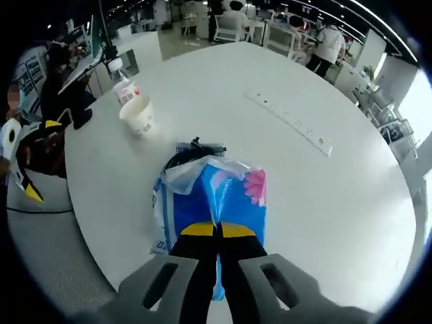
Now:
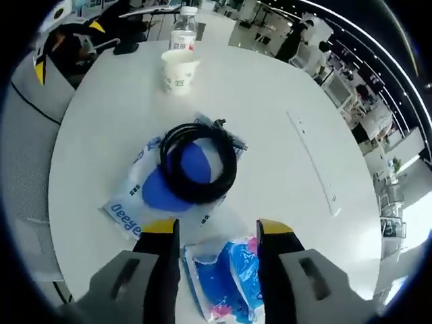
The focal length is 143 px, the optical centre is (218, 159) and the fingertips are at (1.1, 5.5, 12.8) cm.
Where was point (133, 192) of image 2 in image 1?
[165, 226]
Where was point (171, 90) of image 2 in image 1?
[143, 136]
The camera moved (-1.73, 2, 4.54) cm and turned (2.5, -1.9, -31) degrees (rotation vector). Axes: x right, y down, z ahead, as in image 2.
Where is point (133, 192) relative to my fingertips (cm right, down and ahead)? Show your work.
Match in image 1: (165, 226)
Lens distortion: too large to triangulate
Estimated depth ≈ 15.9 cm
Right of the camera ≈ -11.0 cm
Down from the camera ≈ 4.3 cm
From the fingertips = (right, down, depth) − fingertips = (-11.0, 4.3, 15.9) − (1.1, 5.5, 12.8) = (-12.1, -1.2, 3.1) cm
Is that point where the fingertips would close? no
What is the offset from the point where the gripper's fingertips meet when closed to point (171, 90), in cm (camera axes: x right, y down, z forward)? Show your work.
Match in image 1: (143, 136)
Lens distortion: too large to triangulate
Estimated depth ≈ 24.5 cm
Right of the camera ≈ -9.2 cm
Down from the camera ≈ -13.4 cm
From the fingertips = (right, down, depth) − fingertips = (-9.2, -13.4, 24.5) − (1.1, 5.5, 12.8) = (-10.3, -18.9, 11.7) cm
Is that point where the fingertips would close? no
